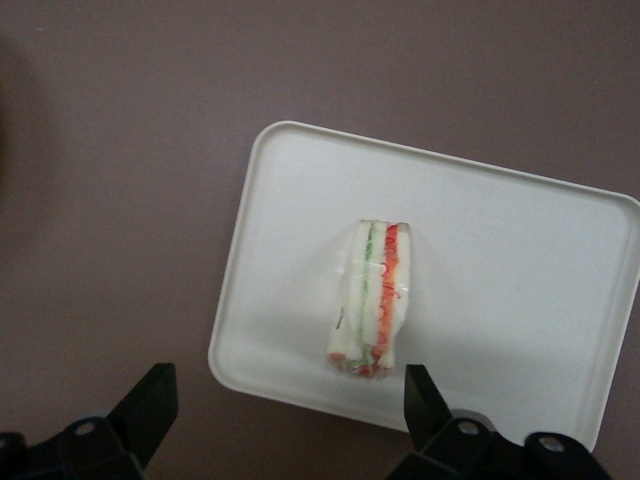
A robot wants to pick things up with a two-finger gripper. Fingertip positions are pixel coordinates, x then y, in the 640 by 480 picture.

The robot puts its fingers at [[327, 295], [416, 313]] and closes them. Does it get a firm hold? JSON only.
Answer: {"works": true}

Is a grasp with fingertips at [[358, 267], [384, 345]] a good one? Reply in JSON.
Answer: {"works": false, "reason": "too_narrow"}

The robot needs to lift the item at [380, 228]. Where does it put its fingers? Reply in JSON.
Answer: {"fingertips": [[332, 293], [413, 308]]}

